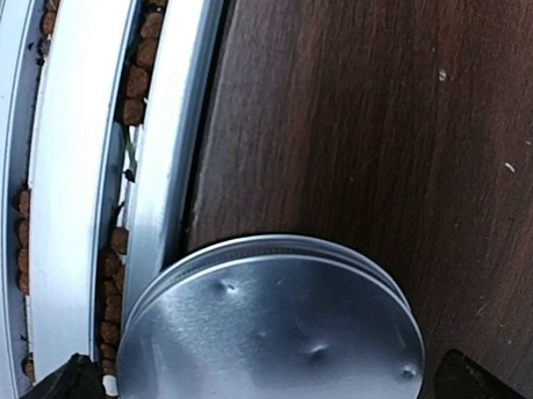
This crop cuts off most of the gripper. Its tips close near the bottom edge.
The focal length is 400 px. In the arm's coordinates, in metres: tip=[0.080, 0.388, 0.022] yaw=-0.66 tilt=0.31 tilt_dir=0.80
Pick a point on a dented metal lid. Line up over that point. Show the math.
Dented metal lid: at (273, 342)
Spot straight below the gripper: (267, 381)
Error right in the picture ≈ 0.001 m
Error up in the picture ≈ 0.016 m
Picture right, in the arm's axes = (cos(yaw), sin(yaw)) = (cos(-0.66), sin(-0.66)) = (0.790, -0.613)
Picture up, in the arm's axes = (-sin(yaw), cos(yaw)) = (0.613, 0.790)
Move = error right * picture right + error up * picture up = 0.001 * (0.790, -0.613) + 0.016 * (0.613, 0.790) = (0.011, 0.012) m
Goal = tip + move = (0.080, 0.388) + (0.011, 0.012) = (0.091, 0.400) m
Length of the move = sqrt(0.011^2 + 0.012^2) = 0.016 m
Already lined up (within 0.02 m)? 0.016 < 0.02, so yes
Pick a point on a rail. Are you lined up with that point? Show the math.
Rail: at (70, 186)
Spot straight below the gripper: (267, 381)
Error right in the picture ≈ -0.051 m
Error up in the picture ≈ 0.051 m
Picture right, in the arm's axes = (cos(yaw), sin(yaw)) = (cos(-0.66), sin(-0.66)) = (0.790, -0.613)
Picture up, in the arm's axes = (-sin(yaw), cos(yaw)) = (0.613, 0.790)
Move = error right * picture right + error up * picture up = -0.051 * (0.790, -0.613) + 0.051 * (0.613, 0.790) = (-0.009, 0.072) m
Goal = tip + move = (0.080, 0.388) + (-0.009, 0.072) = (0.071, 0.460) m
Length of the move = sqrt((-0.009)^2 + 0.072^2) = 0.073 m
Lined up (within 0.02 m)? 0.073 >= 0.02, so no
